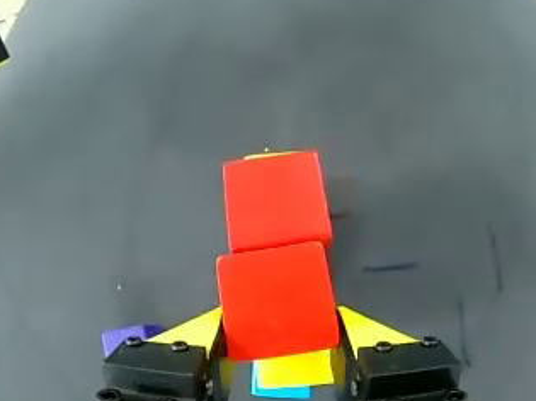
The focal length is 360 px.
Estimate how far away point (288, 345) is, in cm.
8.4
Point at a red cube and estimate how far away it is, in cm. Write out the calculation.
Pixel: (278, 304)
Edges: (222, 310), (332, 293)
Span in the image = sqrt((332 - 222)^2 + (310 - 293)^2) = 111 px
Actual span ≈ 2.8 cm
Depth = focal length * actual span / span in the image = 360 * 2.8 / 111 = 9.1 cm
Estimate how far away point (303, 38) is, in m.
0.288
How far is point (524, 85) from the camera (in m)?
0.267
